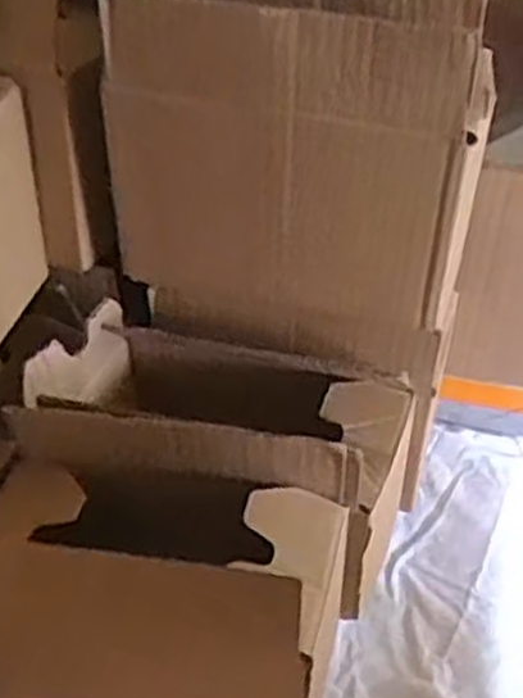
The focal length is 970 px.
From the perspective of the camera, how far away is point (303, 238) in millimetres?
509

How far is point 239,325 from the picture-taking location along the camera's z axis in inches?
21.97

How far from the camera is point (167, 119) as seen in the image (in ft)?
1.560

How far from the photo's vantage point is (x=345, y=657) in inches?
22.12

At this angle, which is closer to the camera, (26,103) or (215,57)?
(215,57)

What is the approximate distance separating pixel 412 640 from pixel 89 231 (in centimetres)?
30.5

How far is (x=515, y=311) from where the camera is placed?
25.02 inches

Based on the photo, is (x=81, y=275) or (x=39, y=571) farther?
(x=81, y=275)

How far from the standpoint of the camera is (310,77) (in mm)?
438

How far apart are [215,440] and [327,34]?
187 millimetres

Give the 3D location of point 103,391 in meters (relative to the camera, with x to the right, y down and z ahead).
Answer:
(-0.091, 0.025, 0.560)

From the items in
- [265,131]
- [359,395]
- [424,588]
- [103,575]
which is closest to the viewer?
[103,575]

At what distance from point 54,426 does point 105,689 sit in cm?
13.5

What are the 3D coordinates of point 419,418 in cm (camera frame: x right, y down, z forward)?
(9.4, 4.2, 57.7)

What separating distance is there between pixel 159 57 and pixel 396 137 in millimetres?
113

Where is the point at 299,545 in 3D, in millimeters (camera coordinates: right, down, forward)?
(18, 94, 459)

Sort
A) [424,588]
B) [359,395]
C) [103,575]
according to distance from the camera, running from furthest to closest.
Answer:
[424,588] → [359,395] → [103,575]

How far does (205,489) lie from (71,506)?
7.0 centimetres

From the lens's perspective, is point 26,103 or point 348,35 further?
point 26,103

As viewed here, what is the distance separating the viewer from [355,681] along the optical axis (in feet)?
1.801

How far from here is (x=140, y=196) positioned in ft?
1.685

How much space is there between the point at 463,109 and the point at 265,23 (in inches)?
3.60

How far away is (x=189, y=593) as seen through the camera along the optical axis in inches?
16.25
